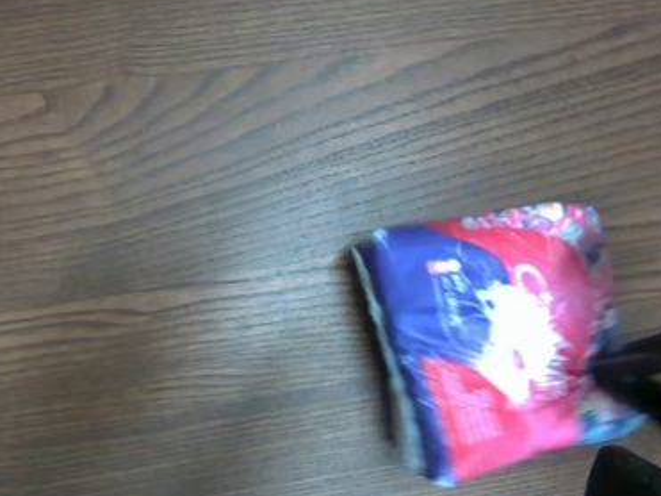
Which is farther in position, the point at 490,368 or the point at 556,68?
the point at 556,68

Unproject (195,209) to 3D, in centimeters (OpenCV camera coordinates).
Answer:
(-8.0, -2.2, 33.4)

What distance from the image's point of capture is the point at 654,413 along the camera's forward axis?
0.956 ft

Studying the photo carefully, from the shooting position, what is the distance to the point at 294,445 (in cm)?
32.9

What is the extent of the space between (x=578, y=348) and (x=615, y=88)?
0.592ft

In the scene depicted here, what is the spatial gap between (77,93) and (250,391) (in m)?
0.20

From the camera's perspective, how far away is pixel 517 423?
29.7 centimetres

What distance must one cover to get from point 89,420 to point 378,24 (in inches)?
11.47

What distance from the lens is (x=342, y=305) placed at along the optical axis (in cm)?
34.3

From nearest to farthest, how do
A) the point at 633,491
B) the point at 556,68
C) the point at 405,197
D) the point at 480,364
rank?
the point at 633,491 < the point at 480,364 < the point at 405,197 < the point at 556,68

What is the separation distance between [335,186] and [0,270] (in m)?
0.20

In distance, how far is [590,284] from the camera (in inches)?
12.57

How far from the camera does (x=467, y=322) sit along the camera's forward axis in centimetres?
29.5

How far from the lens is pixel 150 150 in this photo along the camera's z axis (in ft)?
1.09

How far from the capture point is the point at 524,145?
1.228 ft

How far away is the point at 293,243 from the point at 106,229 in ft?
0.36

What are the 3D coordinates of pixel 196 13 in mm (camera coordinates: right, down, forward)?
(-81, -140, 347)

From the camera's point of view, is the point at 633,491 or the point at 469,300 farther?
the point at 469,300

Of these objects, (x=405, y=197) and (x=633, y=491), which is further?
(x=405, y=197)

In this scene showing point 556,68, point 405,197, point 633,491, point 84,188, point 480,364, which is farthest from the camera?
point 556,68

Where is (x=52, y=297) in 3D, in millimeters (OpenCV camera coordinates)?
(-158, 28, 314)

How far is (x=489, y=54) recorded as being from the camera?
1.237 feet

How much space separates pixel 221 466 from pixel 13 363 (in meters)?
0.13
